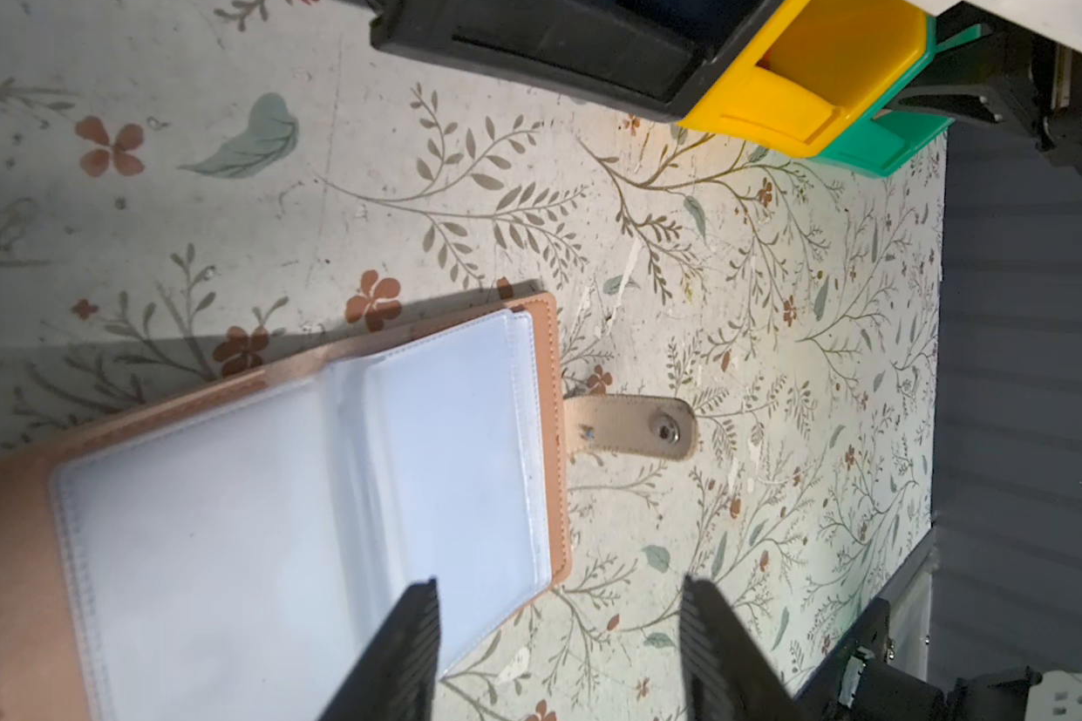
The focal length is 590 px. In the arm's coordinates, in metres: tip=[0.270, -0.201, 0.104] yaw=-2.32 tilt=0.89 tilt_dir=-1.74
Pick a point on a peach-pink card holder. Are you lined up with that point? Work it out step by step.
Peach-pink card holder: pixel (262, 554)
Where the gripper would land if lowered straight down: (327, 481)
Gap right in the picture ≈ -0.015 m
Gap up in the picture ≈ -0.014 m
Picture right, in the arm's axes = (cos(yaw), sin(yaw)) = (cos(-2.32), sin(-2.32)) = (-0.681, -0.732)
Picture up, in the arm's axes = (-sin(yaw), cos(yaw)) = (0.732, -0.681)
Move = gap right × picture right + gap up × picture up = -0.015 × (-0.681, -0.732) + (-0.014) × (0.732, -0.681) = (0.000, 0.021) m
Goal = tip + move = (0.270, -0.201) + (0.000, 0.021) = (0.270, -0.180) m
Length of the move = √(0.000² + 0.021²) = 0.021 m
Lined up (within 0.02 m)? 0.021 ≥ 0.02, so no
